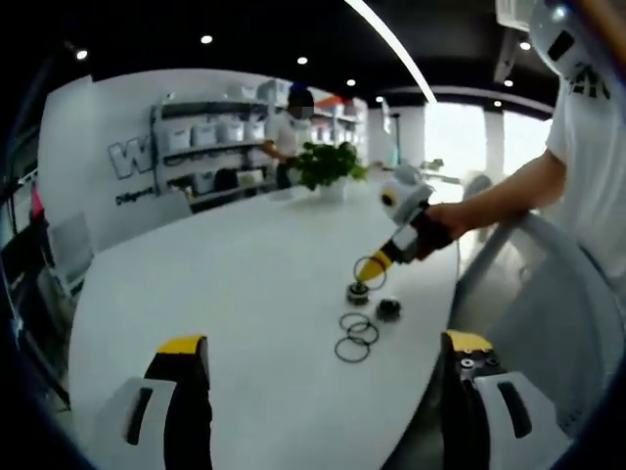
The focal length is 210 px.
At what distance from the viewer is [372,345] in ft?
0.80

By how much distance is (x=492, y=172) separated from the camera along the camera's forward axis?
10.893 ft

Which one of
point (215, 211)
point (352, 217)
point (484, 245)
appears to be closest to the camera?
point (484, 245)

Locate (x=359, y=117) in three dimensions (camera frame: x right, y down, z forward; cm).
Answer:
(88.8, -276.7, 401.5)

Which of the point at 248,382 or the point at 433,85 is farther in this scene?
the point at 433,85

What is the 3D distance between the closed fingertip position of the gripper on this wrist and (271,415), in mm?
139

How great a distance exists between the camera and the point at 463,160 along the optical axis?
12.211 feet

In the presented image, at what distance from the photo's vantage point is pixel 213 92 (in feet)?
6.67

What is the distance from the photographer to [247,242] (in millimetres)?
595

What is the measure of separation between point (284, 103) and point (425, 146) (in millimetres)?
3631

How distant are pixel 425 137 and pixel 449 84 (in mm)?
1587

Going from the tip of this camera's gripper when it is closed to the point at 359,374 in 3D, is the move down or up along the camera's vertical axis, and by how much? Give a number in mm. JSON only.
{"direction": "down", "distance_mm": 96}

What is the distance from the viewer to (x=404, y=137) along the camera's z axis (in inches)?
177.70

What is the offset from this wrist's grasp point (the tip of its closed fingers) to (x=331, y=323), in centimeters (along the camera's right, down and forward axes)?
(1.3, 6.2, 17.2)

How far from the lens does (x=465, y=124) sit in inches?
133.80

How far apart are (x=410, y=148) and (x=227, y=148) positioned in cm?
426.5

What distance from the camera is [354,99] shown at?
3.91 metres

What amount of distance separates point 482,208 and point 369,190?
1092 millimetres

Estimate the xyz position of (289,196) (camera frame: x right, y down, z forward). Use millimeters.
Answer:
(-174, -253, 1159)

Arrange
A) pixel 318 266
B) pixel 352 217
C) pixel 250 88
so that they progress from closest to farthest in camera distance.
pixel 318 266 → pixel 352 217 → pixel 250 88

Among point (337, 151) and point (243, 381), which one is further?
point (337, 151)

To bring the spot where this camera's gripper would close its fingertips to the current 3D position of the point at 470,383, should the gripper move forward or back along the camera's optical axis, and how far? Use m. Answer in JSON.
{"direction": "back", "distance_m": 0.065}

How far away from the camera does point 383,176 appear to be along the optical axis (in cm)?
197.9

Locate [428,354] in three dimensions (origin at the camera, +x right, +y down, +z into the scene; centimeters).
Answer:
(14.0, 14.6, 21.2)

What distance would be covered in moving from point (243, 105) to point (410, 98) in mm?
4278

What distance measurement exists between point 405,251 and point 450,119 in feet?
17.46

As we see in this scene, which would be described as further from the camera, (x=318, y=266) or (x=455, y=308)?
(x=318, y=266)
